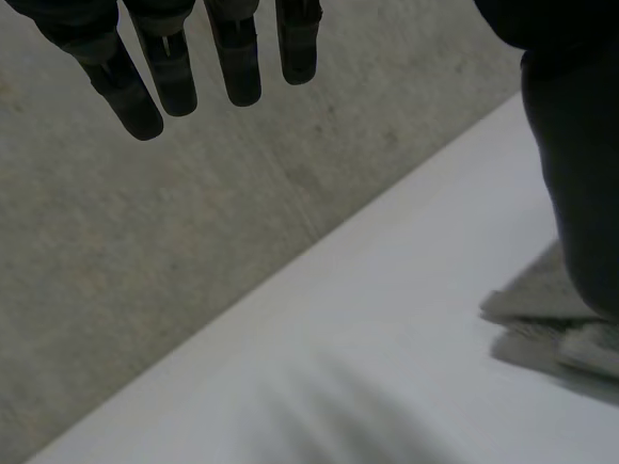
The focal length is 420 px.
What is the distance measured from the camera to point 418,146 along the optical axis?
758mm

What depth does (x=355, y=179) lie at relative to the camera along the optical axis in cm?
71.2

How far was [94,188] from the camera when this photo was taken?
56.0cm

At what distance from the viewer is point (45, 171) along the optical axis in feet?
1.76

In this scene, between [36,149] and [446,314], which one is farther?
[36,149]

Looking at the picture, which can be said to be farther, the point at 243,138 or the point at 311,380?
the point at 243,138

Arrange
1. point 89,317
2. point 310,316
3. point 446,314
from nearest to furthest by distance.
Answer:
point 446,314
point 310,316
point 89,317

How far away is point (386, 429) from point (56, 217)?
0.50 m

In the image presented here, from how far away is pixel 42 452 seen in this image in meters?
0.54

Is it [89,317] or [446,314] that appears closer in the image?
[446,314]

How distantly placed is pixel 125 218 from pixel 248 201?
17.5 cm

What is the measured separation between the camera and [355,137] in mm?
708

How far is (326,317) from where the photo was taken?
0.44 m

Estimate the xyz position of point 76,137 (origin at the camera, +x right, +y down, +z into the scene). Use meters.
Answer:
(-0.305, -0.124, 0.548)

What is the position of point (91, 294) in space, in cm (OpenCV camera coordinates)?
(-29.7, 8.6, 56.5)

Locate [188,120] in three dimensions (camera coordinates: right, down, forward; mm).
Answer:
(-173, -160, 602)

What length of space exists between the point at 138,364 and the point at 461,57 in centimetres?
76.3

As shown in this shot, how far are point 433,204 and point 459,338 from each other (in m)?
0.28

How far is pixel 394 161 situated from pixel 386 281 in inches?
14.10

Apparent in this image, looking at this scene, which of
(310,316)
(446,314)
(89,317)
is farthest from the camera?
(89,317)

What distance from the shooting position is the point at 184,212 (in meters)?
0.61

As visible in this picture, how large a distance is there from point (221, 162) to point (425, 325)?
16.07 inches

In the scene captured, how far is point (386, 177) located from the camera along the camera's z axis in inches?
28.92
